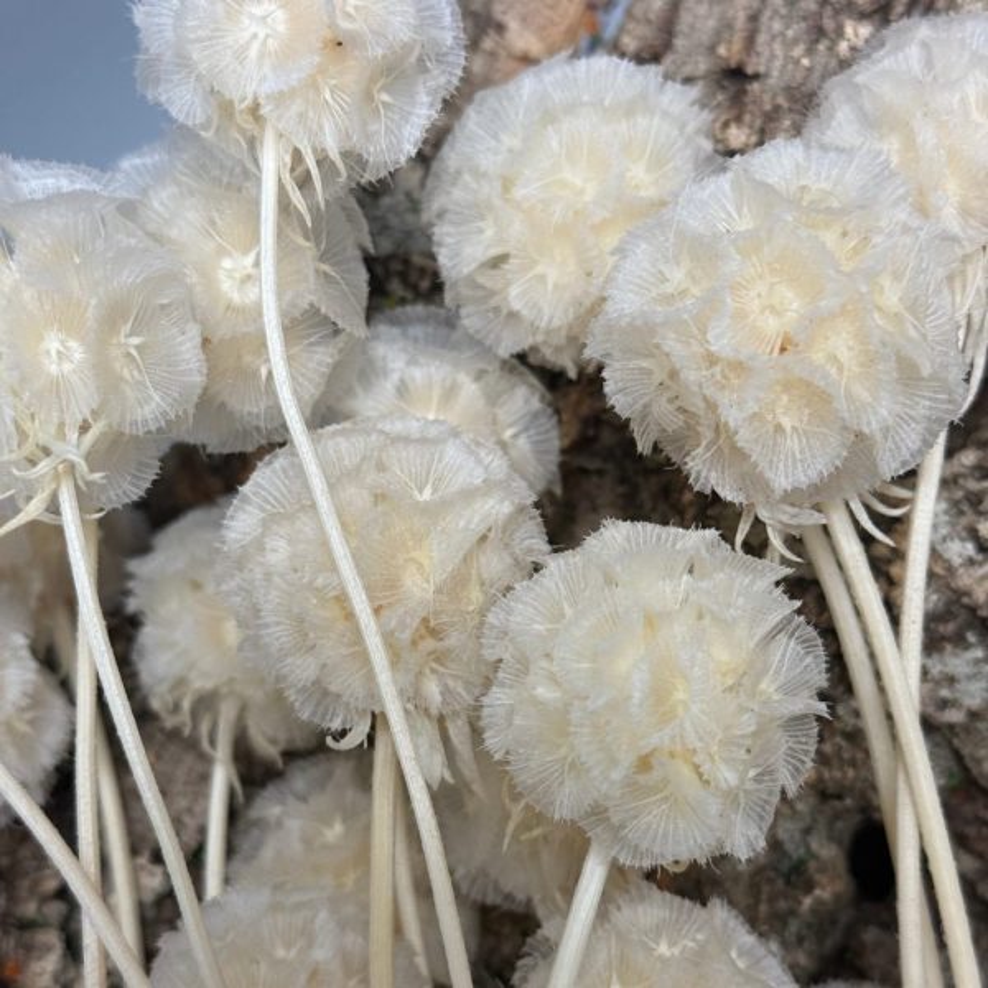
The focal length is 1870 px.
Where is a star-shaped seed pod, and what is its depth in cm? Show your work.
Pixel: (405, 567)
Edge pixels: (303, 715), (458, 432)
Size in the image = sqrt((458 - 303)**2 + (715 - 432)**2) = 323 px
Real size ~ 3.1 cm
Depth = focal length * real size / size in the image = 1870 * 3.1 / 323 = 17.9 cm
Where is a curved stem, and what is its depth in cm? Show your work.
Pixel: (353, 578)
Edge pixels: (267, 130), (465, 987)
Size in the image = sqrt((465 - 267)**2 + (987 - 130)**2) = 880 px
Real size ~ 8.3 cm
Depth = focal length * real size / size in the image = 1870 * 8.3 / 880 = 17.6 cm
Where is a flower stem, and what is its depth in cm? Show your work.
Pixel: (219, 797)
Edge pixels: (211, 898), (229, 697)
Size in the image = sqrt((229 - 211)**2 + (898 - 697)**2) = 202 px
Real size ~ 2.3 cm
Depth = focal length * real size / size in the image = 1870 * 2.3 / 202 = 21.3 cm
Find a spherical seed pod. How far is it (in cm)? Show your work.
Pixel: (786, 330)
Edge pixels: (697, 488), (881, 158)
Size in the image = sqrt((881 - 697)**2 + (488 - 158)**2) = 378 px
Real size ~ 3.5 cm
Depth = focal length * real size / size in the image = 1870 * 3.5 / 378 = 17.3 cm
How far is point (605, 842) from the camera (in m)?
0.17
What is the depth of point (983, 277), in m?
0.18
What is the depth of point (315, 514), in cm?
18.3
